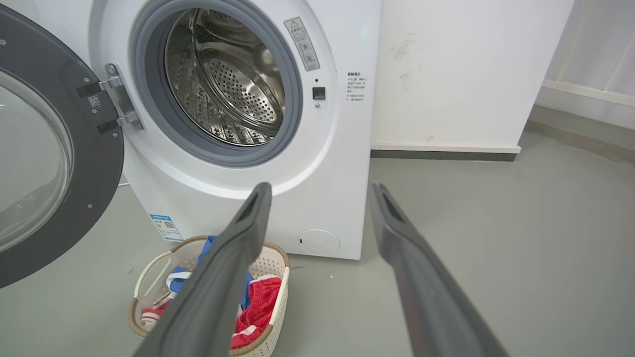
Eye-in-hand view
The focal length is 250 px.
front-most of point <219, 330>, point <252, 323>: Point <219, 330>.
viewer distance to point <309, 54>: 15.9 inches.
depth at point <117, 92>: 19.1 inches.
